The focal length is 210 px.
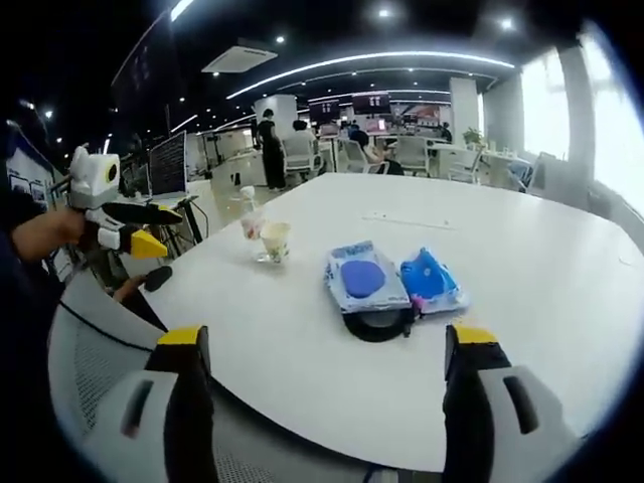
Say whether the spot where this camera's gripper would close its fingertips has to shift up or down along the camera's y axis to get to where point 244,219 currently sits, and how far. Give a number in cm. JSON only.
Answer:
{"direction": "up", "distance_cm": 9.3}

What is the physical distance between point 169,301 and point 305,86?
633.7 cm

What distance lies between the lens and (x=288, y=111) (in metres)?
5.187

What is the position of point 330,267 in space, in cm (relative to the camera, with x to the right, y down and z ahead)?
(0.9, 6.1, 42.3)

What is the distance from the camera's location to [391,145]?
10.438 feet

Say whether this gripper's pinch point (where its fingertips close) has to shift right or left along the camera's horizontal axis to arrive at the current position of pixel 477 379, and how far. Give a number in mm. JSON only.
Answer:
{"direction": "right", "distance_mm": 45}

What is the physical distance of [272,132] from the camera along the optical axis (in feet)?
10.995

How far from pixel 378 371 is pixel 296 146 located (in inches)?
122.18

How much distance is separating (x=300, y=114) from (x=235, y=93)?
2.030 metres

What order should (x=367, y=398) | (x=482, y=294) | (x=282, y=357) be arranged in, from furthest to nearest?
(x=482, y=294)
(x=282, y=357)
(x=367, y=398)

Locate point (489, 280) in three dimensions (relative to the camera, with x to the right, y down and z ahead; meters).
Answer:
(0.334, 0.089, 0.333)

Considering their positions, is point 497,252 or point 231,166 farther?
point 231,166

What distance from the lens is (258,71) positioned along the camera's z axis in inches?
131.03

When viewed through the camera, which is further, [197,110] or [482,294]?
[197,110]

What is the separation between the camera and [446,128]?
458.3cm

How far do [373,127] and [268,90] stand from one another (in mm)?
3725

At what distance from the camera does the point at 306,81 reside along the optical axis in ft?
15.024

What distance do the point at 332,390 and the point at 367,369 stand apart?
0.178 feet

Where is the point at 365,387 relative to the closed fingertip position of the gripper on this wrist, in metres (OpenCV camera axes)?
(0.038, 0.133, 0.084)

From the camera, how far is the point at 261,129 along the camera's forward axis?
3.347 metres

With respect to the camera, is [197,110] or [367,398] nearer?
[367,398]

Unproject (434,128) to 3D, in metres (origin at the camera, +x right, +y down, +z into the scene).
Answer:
(2.931, -2.944, 4.677)

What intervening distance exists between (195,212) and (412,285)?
2.078 meters

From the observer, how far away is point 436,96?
14.250ft

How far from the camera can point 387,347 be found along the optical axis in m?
0.262

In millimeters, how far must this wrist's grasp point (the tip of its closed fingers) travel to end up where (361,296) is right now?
210

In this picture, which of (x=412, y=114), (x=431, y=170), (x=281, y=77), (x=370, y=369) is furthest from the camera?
(x=412, y=114)
